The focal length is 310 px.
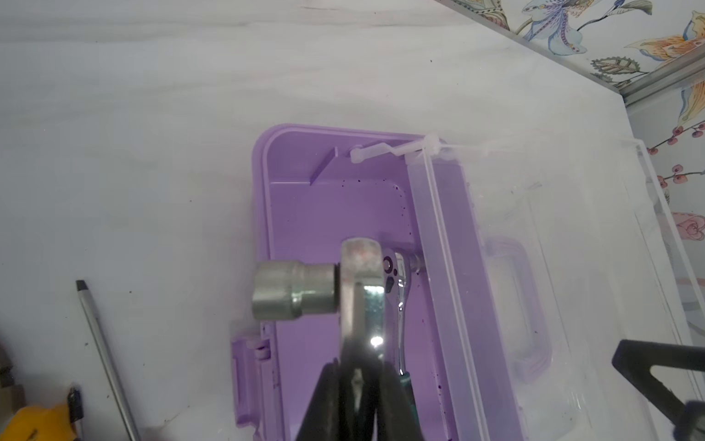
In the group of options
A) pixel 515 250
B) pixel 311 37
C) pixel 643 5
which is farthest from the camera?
pixel 643 5

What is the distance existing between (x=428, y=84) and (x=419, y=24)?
0.079 metres

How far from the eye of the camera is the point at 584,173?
436mm

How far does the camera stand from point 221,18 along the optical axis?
26.0 cm

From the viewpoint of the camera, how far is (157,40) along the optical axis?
23.4cm

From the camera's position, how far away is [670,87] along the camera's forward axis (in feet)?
1.794

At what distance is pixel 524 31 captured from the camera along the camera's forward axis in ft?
1.582

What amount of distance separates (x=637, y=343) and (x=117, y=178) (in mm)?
318

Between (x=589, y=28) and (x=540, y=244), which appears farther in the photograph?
(x=589, y=28)

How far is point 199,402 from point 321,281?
165mm

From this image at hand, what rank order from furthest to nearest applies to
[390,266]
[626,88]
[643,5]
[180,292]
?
[626,88], [643,5], [390,266], [180,292]

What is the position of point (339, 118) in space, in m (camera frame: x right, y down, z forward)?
(-0.011, -0.090, 0.286)

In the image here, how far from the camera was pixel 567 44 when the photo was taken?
501mm

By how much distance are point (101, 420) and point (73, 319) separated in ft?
0.177

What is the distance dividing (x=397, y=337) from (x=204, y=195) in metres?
0.174

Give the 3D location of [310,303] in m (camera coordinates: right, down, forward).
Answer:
(-0.011, 0.021, 0.085)

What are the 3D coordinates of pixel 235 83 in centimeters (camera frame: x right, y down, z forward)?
(-9.6, -10.6, 25.2)

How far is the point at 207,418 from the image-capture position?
19.6cm

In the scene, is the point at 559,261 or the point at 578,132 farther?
the point at 578,132

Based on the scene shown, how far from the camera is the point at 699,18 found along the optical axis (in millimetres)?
451

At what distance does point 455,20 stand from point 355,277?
43.0 centimetres

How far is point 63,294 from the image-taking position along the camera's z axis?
18.1 centimetres

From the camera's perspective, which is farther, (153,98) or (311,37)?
(311,37)
